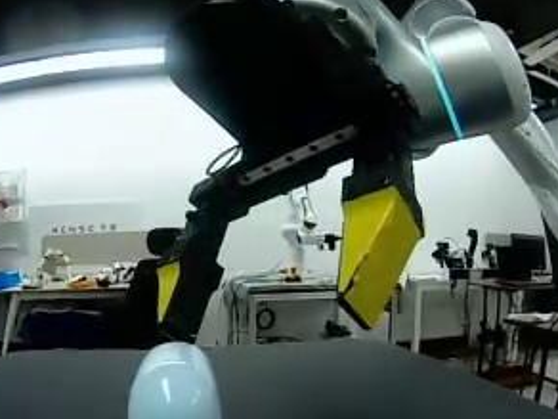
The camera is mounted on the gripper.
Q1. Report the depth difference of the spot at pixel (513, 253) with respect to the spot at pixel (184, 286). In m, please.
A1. 2.44 meters

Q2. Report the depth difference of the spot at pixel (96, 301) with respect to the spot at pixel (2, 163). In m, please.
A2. -0.46 meters

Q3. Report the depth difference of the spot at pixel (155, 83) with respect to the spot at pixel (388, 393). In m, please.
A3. 2.79 meters

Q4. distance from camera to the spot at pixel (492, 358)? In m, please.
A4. 2.61 meters

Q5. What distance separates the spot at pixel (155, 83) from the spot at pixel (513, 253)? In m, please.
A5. 3.09 meters

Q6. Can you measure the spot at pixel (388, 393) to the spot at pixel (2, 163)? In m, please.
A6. 3.41 meters

